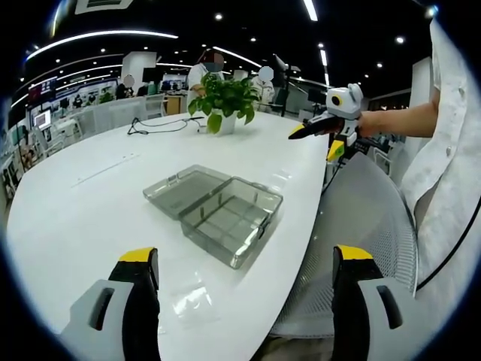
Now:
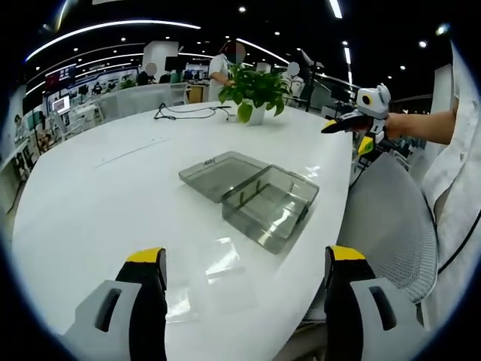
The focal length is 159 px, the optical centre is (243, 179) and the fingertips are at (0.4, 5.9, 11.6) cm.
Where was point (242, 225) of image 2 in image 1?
[200, 241]
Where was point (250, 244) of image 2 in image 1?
[210, 260]
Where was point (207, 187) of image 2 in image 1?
[168, 204]
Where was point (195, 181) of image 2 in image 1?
[158, 199]
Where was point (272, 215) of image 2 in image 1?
[235, 229]
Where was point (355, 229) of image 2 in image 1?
[327, 238]
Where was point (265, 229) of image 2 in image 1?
[226, 243]
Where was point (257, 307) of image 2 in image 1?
[219, 322]
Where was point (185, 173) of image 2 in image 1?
[149, 191]
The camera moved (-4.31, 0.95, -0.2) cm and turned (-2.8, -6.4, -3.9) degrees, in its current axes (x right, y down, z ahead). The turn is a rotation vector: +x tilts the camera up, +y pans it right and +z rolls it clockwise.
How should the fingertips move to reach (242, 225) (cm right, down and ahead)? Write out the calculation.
Match in image 1: (200, 241)
Lens distortion: too large to triangulate
Depth ≈ 22.7 cm
Right of the camera = (x - centre x) · depth / focal length = (242 - 243) · 22.7 / 159 = -0.1 cm
Down from the camera = (y - centre y) · depth / focal length = (225 - 179) · 22.7 / 159 = 6.6 cm
Offset = (right, down, depth) - fingertips = (-0.1, 6.6, 22.7) - (0.4, 5.9, 11.6) = (-0.5, 0.7, 11.1) cm
Is that point where the fingertips would close? no
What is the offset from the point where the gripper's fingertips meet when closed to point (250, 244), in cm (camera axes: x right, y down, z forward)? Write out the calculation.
Match in image 1: (210, 260)
Lens distortion: too large to triangulate
Depth ≈ 22.4 cm
Right of the camera ≈ 1.0 cm
Down from the camera ≈ 9.8 cm
Offset = (right, down, depth) - fingertips = (1.0, 9.8, 22.4) - (0.4, 5.9, 11.6) = (0.6, 3.9, 10.8) cm
Is that point where the fingertips would close? no
